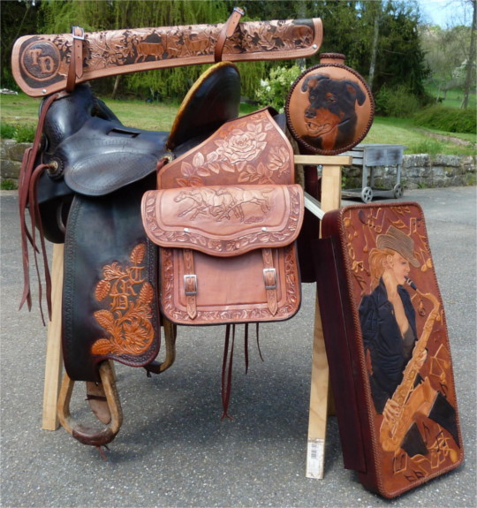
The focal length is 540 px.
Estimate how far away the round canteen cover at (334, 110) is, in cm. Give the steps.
Endpoints: (329, 53), (329, 155)
Real size ≈ 28.1 cm
Apparent size = 155 - 53 = 102 px
Distance = focal length * real size / apparent size = 540 * 28.1 / 102 = 148.8 cm
